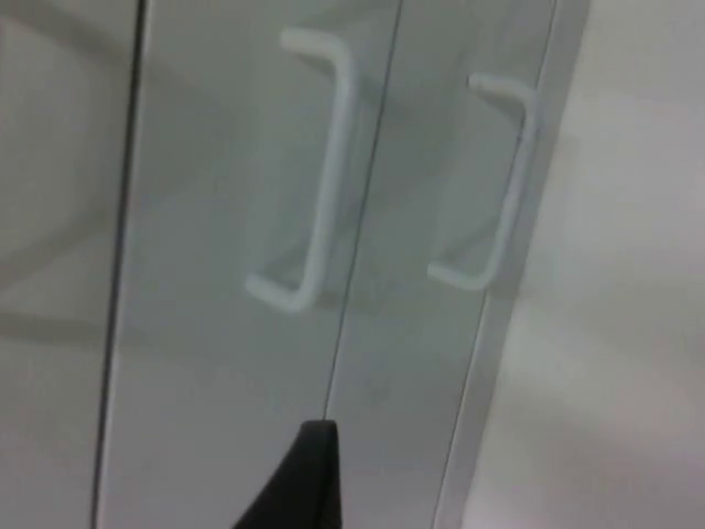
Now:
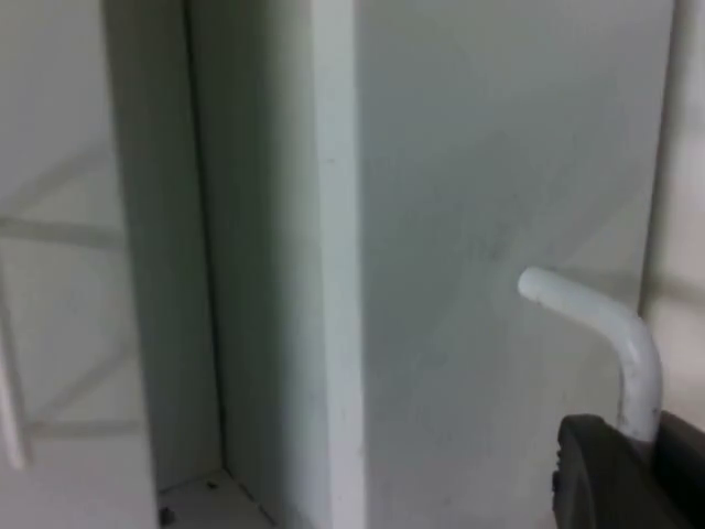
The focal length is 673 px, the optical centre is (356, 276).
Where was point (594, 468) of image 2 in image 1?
on the gripper
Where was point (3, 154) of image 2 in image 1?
out of view
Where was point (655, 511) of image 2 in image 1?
on the gripper
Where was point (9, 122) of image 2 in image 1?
out of view
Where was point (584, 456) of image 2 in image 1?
on the gripper
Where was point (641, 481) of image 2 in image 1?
on the gripper
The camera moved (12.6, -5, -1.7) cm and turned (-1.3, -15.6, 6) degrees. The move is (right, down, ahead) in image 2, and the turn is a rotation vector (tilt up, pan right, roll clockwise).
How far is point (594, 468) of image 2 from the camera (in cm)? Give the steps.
Match in image 1: it moves with the camera, so can't triangulate
Depth ≈ 11.9 cm
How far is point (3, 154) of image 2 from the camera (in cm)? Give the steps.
Match in image 1: out of view, so can't triangulate
Depth ≈ 18.5 cm
